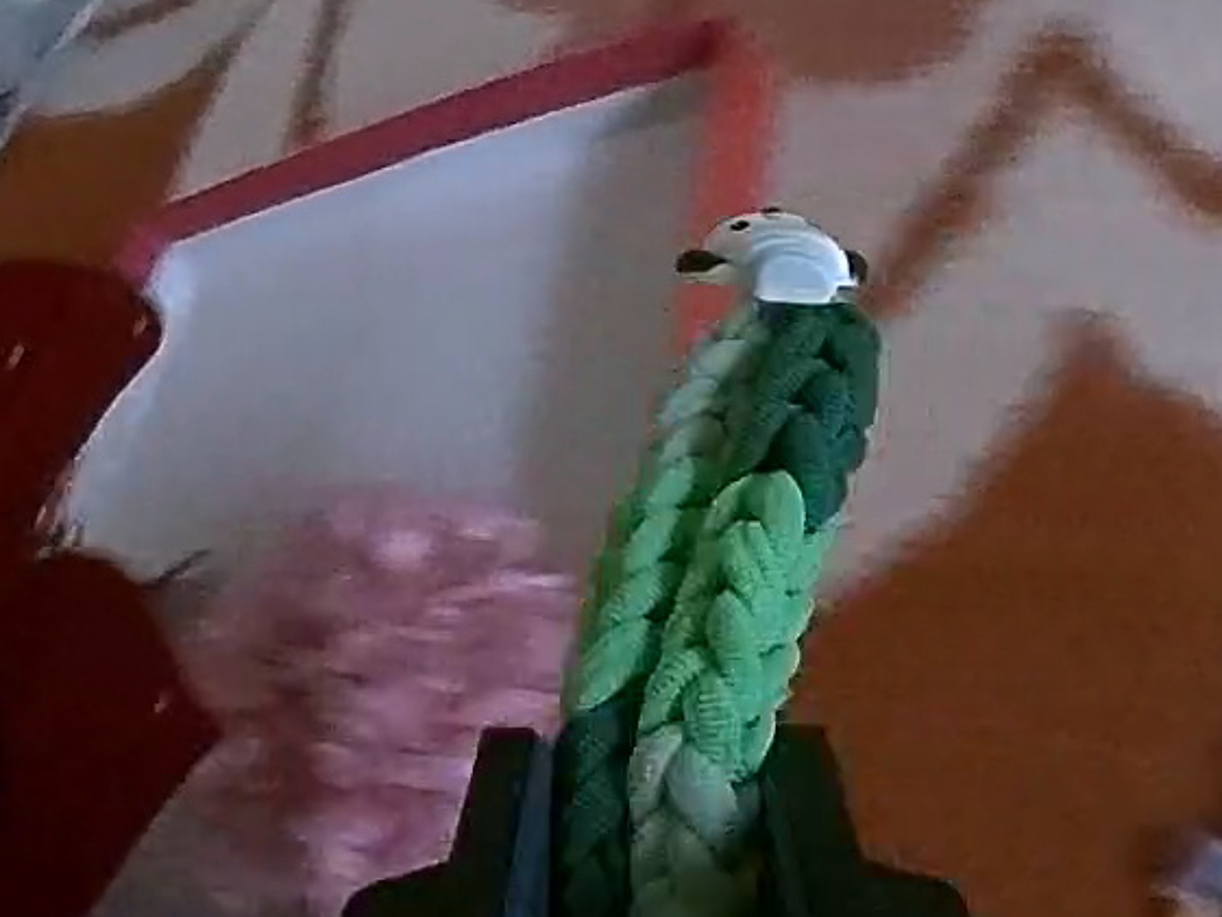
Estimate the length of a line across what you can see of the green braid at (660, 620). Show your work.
Physical size ≈ 2.0 cm
Edges: (581, 602), (802, 652)
Apparent size = √((802 - 581)² + (652 - 602)²) = 227 px
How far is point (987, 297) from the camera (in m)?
0.263
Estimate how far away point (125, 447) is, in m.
0.368
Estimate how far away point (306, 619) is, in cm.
25.6
